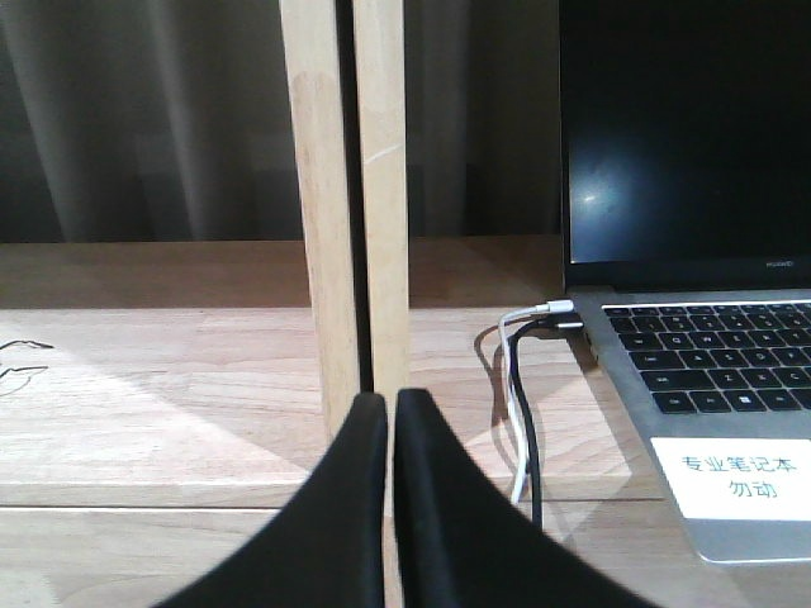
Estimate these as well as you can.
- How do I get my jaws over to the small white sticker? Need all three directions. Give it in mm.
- Right: 160 millimetres / down: 130 millimetres / forward: 145 millimetres.
